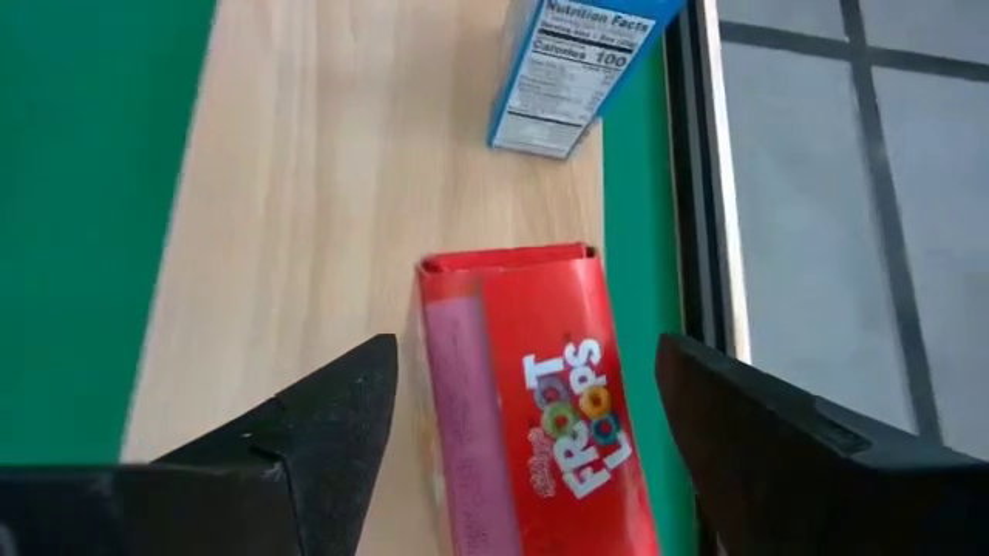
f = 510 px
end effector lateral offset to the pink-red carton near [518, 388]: Left by 0.5 centimetres
